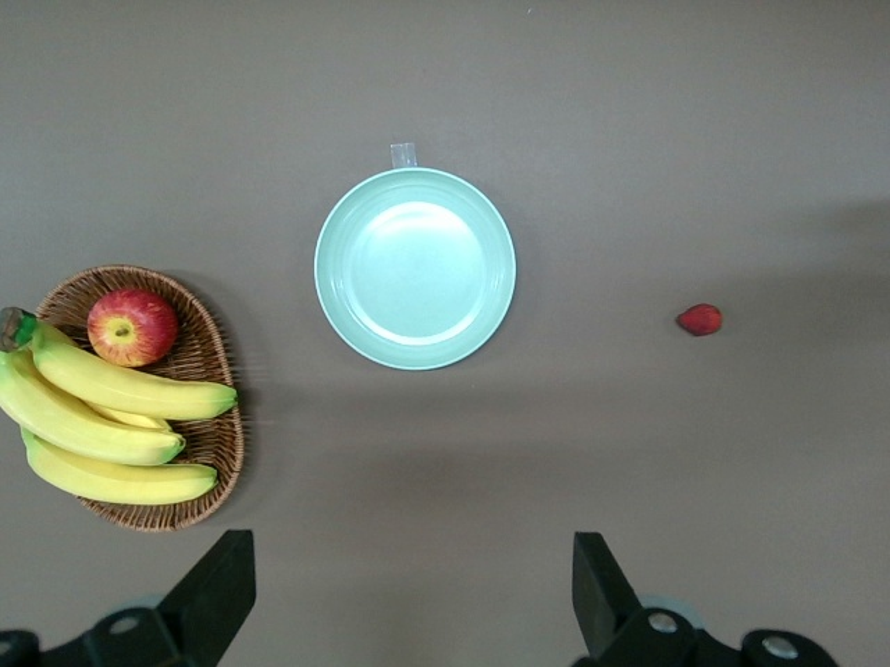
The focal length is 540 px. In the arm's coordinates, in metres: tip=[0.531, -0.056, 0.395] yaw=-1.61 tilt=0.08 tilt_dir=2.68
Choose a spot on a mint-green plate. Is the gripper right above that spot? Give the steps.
Mint-green plate: pixel (415, 257)
Going straight down, the gripper lands at: (451, 340)
Gap right in the picture ≈ -0.035 m
Gap up in the picture ≈ 0.084 m
Picture right, in the arm's axes = (cos(yaw), sin(yaw)) = (cos(-1.61), sin(-1.61)) = (-0.039, -0.999)
Picture up, in the arm's axes = (-sin(yaw), cos(yaw)) = (0.999, -0.039)
Move = gap right × picture right + gap up × picture up = -0.035 × (-0.039, -0.999) + 0.084 × (0.999, -0.039) = (0.085, 0.032) m
Target = tip + move = (0.531, -0.056) + (0.085, 0.032) = (0.616, -0.024) m
Distance to move = √(0.085² + 0.032²) = 0.091 m
Lined up (within 0.02 m)? 0.091 ≥ 0.02, so no
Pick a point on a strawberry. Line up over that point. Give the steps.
Strawberry: pixel (702, 320)
Going straight down, the gripper lands at: (451, 340)
Gap right in the picture ≈ 0.245 m
Gap up in the picture ≈ 0.019 m
Picture right, in the arm's axes = (cos(yaw), sin(yaw)) = (cos(-1.61), sin(-1.61)) = (-0.039, -0.999)
Picture up, in the arm's axes = (-sin(yaw), cos(yaw)) = (0.999, -0.039)
Move = gap right × picture right + gap up × picture up = 0.245 × (-0.039, -0.999) + 0.019 × (0.999, -0.039) = (0.009, -0.245) m
Target = tip + move = (0.531, -0.056) + (0.009, -0.245) = (0.540, -0.301) m
Distance to move = √(0.009² + (-0.245)²) = 0.245 m
Lined up before the move (within 0.02 m)? 0.245 ≥ 0.02, so no
